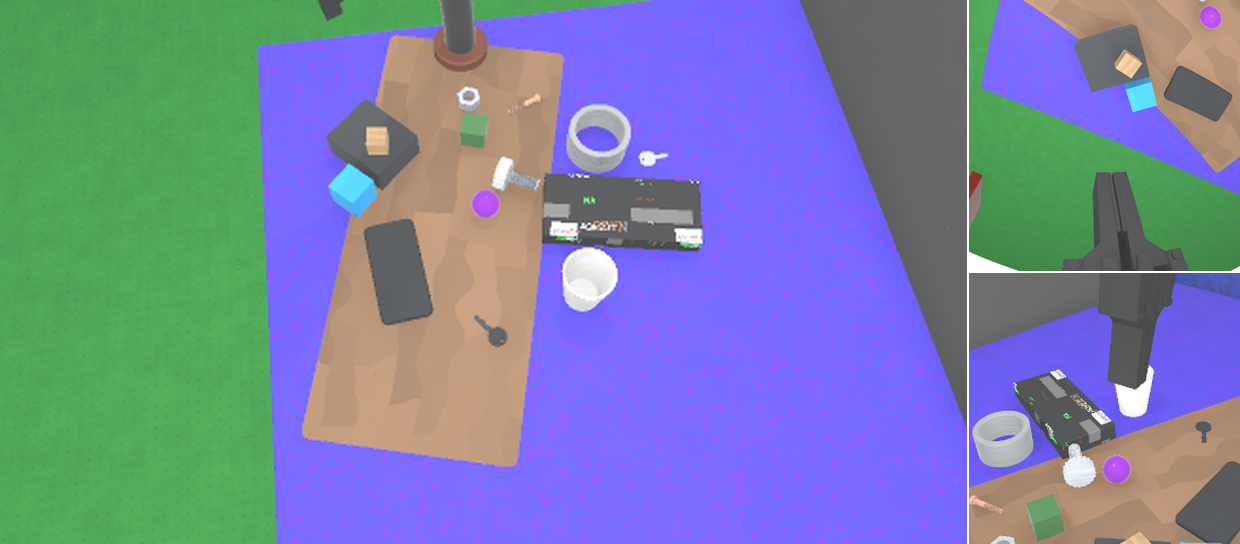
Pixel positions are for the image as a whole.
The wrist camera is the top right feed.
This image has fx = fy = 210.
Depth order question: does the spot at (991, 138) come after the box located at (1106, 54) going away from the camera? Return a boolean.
True
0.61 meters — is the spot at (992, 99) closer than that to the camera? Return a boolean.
False
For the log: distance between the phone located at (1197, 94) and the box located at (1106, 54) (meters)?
I'd say 0.211 meters.
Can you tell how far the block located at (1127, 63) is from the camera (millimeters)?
The camera is 302 millimeters from the block located at (1127, 63).
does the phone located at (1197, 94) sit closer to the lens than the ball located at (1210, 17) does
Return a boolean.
False
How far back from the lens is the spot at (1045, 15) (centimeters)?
32.0 centimeters from the camera.
